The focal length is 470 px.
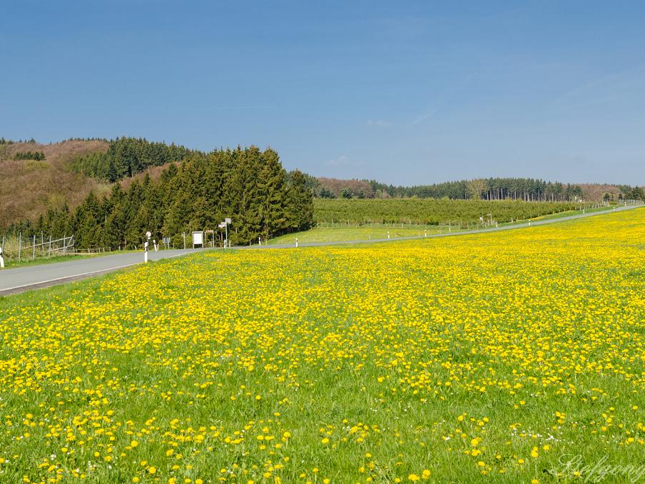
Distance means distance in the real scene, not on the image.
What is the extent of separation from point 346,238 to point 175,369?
229ft

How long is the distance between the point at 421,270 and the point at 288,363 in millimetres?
18130

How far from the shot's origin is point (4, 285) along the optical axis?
22398mm

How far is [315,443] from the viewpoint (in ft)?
21.1

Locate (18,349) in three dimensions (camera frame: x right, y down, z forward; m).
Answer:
(-7.32, 2.59, 11.50)

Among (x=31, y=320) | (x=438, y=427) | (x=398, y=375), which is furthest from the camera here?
(x=31, y=320)

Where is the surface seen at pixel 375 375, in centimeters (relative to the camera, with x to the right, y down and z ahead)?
(108, 269, 949)

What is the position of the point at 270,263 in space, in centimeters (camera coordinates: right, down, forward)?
(-357, 147, 3273)

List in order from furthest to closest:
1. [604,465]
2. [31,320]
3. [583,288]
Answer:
[583,288], [31,320], [604,465]

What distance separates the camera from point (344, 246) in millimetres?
54553

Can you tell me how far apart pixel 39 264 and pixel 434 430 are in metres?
36.6

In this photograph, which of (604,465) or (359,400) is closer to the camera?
(604,465)

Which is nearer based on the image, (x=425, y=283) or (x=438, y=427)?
(x=438, y=427)

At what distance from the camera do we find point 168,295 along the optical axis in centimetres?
1907

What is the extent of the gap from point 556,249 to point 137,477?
138ft

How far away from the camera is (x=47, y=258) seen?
39276 millimetres

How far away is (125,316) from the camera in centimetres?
1501

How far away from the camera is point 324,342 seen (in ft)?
38.7

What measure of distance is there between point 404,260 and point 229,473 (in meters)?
28.2

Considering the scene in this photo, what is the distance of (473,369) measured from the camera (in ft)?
31.6

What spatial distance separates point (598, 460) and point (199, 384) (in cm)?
657

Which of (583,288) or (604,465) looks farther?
(583,288)

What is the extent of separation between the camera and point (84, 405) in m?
8.10
